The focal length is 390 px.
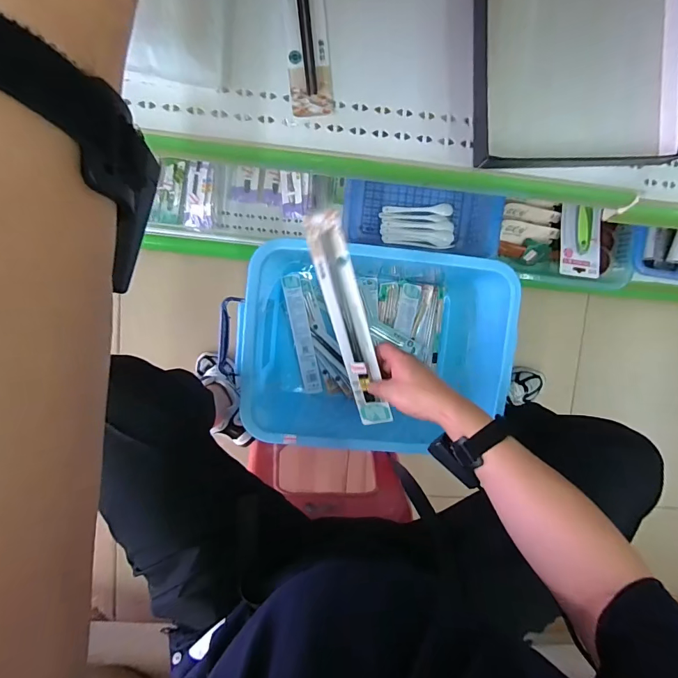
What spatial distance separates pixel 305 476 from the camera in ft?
3.373

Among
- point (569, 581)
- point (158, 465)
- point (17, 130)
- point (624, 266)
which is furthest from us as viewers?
point (624, 266)

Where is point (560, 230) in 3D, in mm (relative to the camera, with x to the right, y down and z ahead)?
(441, -214, 791)

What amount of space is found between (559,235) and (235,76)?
666mm

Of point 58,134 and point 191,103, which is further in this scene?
point 191,103

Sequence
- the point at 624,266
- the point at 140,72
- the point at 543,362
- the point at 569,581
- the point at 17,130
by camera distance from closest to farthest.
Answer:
the point at 17,130 < the point at 569,581 < the point at 140,72 < the point at 624,266 < the point at 543,362

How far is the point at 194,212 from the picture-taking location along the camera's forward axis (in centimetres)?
77.8

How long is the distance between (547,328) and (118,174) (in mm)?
1160

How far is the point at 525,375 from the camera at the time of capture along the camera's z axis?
3.305 feet

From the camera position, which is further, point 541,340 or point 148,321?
point 541,340

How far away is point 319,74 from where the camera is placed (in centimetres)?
42.8

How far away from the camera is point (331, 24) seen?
427 mm

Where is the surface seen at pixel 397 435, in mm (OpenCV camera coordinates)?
(150, 249, 1004)

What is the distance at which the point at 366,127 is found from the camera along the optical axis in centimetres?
43.7

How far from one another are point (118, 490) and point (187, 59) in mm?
466

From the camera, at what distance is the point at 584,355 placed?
1.076 metres

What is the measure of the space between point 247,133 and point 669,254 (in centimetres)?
89.8

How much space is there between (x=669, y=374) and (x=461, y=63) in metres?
1.459

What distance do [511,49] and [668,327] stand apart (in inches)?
52.19

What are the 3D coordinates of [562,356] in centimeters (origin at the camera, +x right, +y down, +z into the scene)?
(61.8, 5.0, 108.9)

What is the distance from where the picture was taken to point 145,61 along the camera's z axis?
15.66 inches

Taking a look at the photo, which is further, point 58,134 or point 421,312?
point 421,312

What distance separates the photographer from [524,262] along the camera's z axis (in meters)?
0.839
